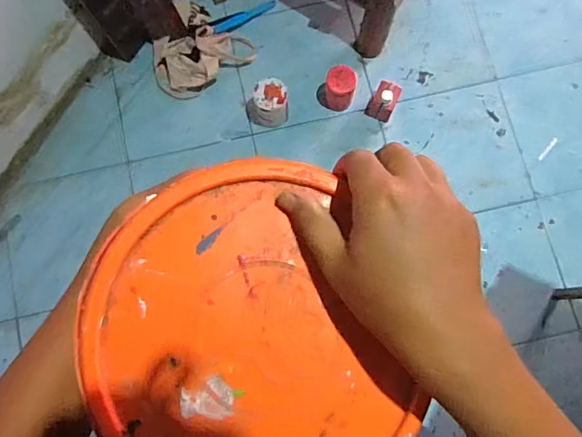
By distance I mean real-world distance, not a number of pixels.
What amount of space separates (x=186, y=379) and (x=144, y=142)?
4.524 feet

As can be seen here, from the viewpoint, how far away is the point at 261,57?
155.4cm

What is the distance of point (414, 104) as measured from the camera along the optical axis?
1524mm

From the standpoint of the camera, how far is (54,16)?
1.309 metres

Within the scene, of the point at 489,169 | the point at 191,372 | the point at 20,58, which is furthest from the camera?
the point at 489,169

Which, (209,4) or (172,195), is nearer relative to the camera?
(172,195)

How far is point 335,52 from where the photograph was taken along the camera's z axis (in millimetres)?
1550

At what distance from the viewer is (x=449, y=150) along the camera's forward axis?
1.495m

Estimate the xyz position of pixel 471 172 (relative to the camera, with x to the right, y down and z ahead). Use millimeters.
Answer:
(553, -140, 1476)

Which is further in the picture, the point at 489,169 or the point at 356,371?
the point at 489,169

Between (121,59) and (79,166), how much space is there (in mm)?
370

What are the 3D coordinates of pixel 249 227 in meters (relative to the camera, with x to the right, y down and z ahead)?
(-0.026, 0.006, 0.298)

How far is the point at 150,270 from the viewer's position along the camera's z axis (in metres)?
0.292

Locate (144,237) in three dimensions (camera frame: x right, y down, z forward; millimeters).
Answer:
(-89, 11, 293)

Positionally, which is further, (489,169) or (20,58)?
(489,169)

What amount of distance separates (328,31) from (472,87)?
51.0 cm

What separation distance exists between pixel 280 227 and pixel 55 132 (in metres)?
1.477

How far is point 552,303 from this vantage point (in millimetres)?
1365

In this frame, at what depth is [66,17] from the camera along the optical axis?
134.2 cm

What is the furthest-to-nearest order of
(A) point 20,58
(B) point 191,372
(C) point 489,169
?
(C) point 489,169
(A) point 20,58
(B) point 191,372

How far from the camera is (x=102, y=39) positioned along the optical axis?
57.17 inches

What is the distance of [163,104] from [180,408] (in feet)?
4.586

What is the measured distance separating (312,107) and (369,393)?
139.6 cm
